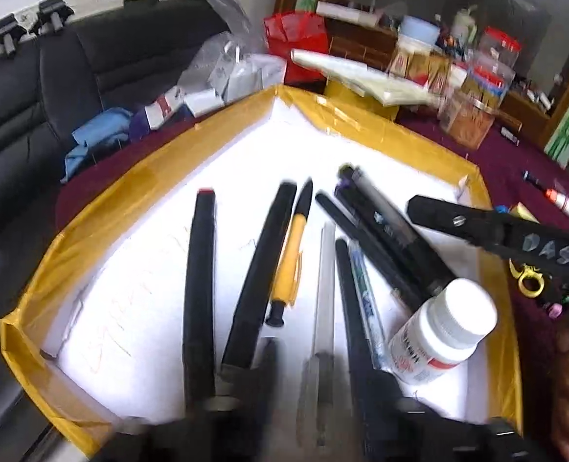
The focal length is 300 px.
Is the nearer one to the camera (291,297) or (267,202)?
(291,297)

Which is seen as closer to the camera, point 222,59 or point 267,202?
point 267,202

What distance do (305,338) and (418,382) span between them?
0.06 meters

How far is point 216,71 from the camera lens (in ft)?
2.87

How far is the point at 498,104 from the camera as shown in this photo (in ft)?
1.19

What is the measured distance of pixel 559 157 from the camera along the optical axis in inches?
39.29

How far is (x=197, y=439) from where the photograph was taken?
5.9 centimetres

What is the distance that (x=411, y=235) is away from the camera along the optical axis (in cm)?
19.5

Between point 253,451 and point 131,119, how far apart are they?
1.05 meters

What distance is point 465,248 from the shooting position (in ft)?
0.72

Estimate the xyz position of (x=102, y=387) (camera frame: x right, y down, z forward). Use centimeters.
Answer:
(-8.8, 6.9, 10.8)

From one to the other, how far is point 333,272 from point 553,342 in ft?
0.72

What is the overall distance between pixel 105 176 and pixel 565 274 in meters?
0.31

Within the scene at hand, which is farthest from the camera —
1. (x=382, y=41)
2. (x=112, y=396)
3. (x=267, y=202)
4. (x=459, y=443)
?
(x=382, y=41)

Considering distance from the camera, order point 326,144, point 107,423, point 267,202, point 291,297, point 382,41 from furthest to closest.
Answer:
point 382,41
point 326,144
point 267,202
point 291,297
point 107,423

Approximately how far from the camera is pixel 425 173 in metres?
0.29

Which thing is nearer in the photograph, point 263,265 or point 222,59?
point 263,265

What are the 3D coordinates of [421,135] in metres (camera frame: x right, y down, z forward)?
(0.200, -0.150, 0.405)

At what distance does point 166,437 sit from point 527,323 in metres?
0.27

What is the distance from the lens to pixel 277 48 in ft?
3.32

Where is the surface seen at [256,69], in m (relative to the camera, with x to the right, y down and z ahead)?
(-0.100, -0.524, 0.868)

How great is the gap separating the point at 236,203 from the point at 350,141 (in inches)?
6.28

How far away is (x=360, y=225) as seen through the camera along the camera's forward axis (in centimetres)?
20.5
